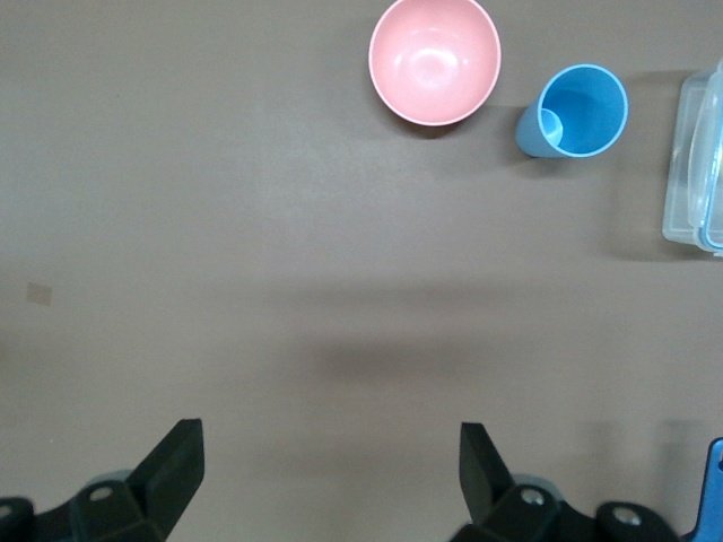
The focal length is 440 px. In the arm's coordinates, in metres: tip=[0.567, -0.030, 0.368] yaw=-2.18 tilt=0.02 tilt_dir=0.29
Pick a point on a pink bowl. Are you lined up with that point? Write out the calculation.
Pink bowl: at (435, 57)
Where the gripper would land: (357, 291)
Gap right in the image: about 0.089 m
Gap up in the image: about 0.263 m
Image right, in the arm's axes = (cos(yaw), sin(yaw)) = (cos(-2.18), sin(-2.18)) = (-0.572, -0.820)
Image up, in the arm's axes = (-sin(yaw), cos(yaw)) = (0.820, -0.572)
Move = gap right * image right + gap up * image up = 0.089 * (-0.572, -0.820) + 0.263 * (0.820, -0.572) = (0.165, -0.223) m
New position = tip + move = (0.567, -0.030) + (0.165, -0.223) = (0.732, -0.253) m
Distance to move = sqrt(0.165^2 + (-0.223)^2) = 0.277 m
Lined up (within 0.02 m)? 0.277 >= 0.02, so no
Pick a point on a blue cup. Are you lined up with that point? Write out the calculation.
Blue cup: at (576, 117)
Where the gripper would land: (357, 291)
Gap right in the image: about 0.239 m
Gap up in the image: about 0.192 m
Image right, in the arm's axes = (cos(yaw), sin(yaw)) = (cos(-2.18), sin(-2.18)) = (-0.572, -0.820)
Image up, in the arm's axes = (-sin(yaw), cos(yaw)) = (0.820, -0.572)
Move = gap right * image right + gap up * image up = 0.239 * (-0.572, -0.820) + 0.192 * (0.820, -0.572) = (0.021, -0.306) m
New position = tip + move = (0.567, -0.030) + (0.021, -0.306) = (0.588, -0.336) m
Distance to move = sqrt(0.021^2 + (-0.306)^2) = 0.307 m
Lined up (within 0.02 m)? 0.307 >= 0.02, so no
